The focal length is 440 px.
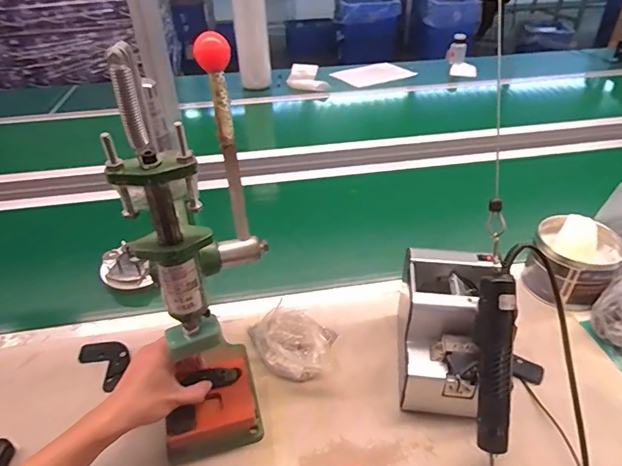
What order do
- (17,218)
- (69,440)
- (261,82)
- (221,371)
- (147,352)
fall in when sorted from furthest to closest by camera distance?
(261,82)
(17,218)
(221,371)
(147,352)
(69,440)

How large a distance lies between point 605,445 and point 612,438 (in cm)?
1.5

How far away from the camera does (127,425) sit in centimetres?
47.4

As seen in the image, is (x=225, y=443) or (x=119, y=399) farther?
(x=225, y=443)

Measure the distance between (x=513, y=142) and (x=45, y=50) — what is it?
6.689ft

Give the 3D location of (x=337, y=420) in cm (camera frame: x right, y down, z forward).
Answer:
(3.4, 24.2, 56.3)

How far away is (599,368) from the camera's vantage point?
2.051 feet

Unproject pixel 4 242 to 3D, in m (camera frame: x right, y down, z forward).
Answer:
(-0.753, 0.025, 1.084)

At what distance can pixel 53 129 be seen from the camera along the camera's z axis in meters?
1.55

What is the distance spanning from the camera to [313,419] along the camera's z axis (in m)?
0.57

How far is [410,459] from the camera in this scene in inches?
20.66

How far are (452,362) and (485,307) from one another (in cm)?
8.8

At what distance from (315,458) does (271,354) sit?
14.6cm

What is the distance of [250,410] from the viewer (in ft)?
1.75

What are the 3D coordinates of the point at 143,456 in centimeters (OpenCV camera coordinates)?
(-20.3, 27.2, 53.3)

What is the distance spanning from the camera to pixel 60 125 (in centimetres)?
155.0

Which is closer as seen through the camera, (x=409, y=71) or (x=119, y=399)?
(x=119, y=399)

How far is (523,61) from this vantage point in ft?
6.95

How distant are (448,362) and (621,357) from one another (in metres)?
0.29

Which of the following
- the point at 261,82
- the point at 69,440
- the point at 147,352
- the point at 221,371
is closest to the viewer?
the point at 69,440

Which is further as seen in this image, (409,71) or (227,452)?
(409,71)

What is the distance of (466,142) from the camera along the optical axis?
4.062 feet

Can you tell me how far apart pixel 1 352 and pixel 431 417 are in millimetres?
634
